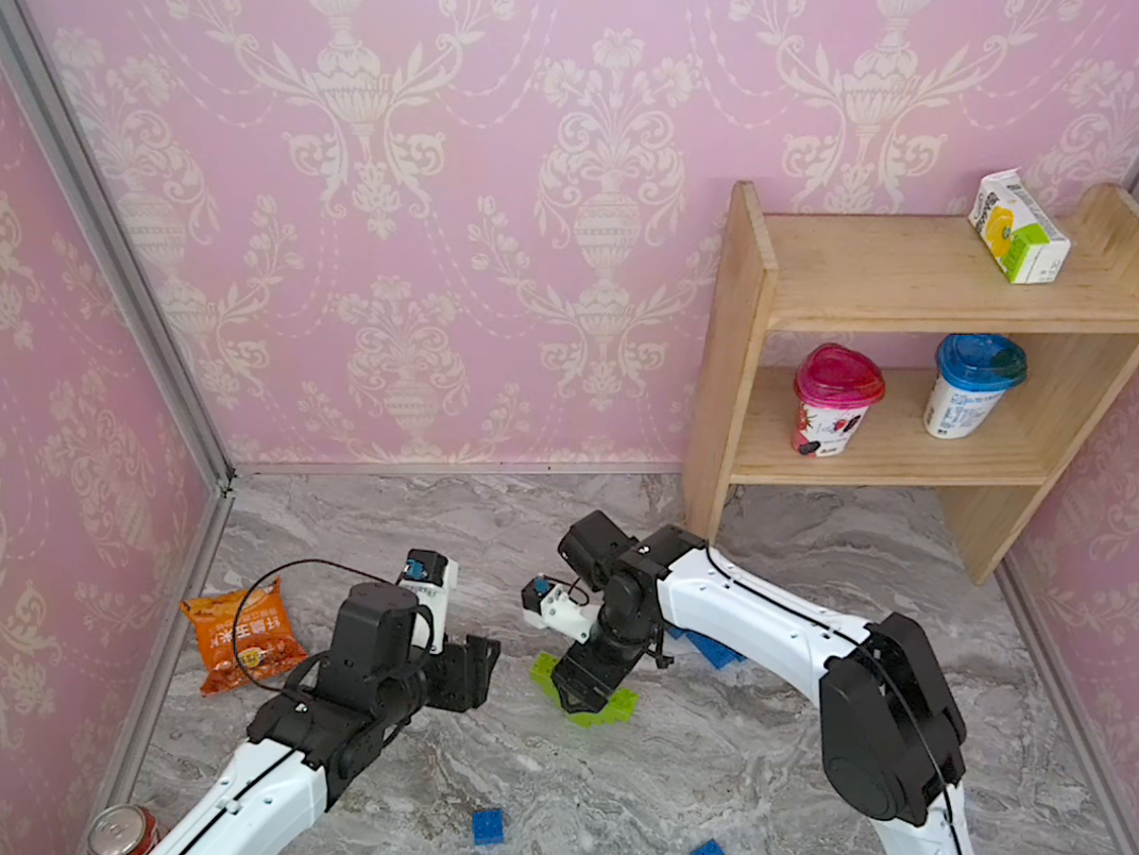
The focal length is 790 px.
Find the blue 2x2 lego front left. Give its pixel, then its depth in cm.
(489, 825), 86.8 cm
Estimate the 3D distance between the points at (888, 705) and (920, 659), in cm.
4.7
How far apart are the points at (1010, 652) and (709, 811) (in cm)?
46.7
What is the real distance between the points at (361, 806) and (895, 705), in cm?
59.2
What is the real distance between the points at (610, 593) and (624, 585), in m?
0.032
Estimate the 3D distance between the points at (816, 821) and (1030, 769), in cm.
27.0
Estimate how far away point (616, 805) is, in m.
0.898
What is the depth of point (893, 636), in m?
0.567
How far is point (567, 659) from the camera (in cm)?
83.5
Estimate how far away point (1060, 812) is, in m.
0.893
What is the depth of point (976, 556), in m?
1.083
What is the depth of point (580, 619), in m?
0.861
